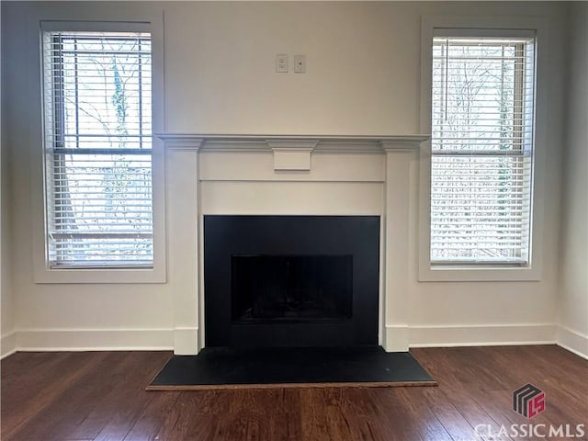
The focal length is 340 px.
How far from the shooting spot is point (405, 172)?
2.37 meters

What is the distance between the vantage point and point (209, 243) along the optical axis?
2385mm

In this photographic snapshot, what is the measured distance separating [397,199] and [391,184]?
0.38 feet

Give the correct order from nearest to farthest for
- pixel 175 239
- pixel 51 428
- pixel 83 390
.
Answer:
1. pixel 51 428
2. pixel 83 390
3. pixel 175 239

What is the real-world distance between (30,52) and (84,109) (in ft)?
1.66

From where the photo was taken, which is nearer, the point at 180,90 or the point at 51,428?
the point at 51,428

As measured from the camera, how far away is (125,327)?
2.44 m

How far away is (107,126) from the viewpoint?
2439mm

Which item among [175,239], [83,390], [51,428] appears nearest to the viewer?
[51,428]

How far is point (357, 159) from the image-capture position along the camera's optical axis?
2.39 metres

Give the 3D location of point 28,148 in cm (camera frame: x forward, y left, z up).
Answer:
(240, 187, 51)

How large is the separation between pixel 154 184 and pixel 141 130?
0.40 m

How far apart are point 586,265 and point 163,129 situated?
3067mm

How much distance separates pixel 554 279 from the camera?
8.35 feet

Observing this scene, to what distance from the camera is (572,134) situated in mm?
2430

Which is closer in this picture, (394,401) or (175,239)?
(394,401)

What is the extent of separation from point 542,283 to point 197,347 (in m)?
2.55

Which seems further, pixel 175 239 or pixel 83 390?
pixel 175 239

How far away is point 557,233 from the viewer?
2.53 metres

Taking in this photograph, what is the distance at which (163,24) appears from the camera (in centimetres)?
235

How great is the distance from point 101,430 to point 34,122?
208 cm

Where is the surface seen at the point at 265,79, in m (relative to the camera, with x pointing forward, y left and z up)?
(2.37, 0.19, 0.98)

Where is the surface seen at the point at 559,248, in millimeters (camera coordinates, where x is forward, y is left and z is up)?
(2535, -1970, -208)
